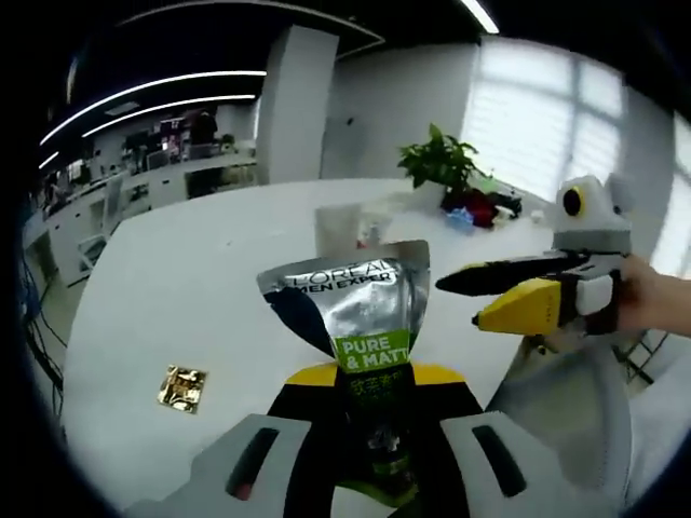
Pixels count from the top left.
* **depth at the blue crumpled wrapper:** 0.767 m
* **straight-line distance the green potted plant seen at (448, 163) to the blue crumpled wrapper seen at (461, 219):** 0.283 m
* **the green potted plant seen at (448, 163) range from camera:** 0.859 m
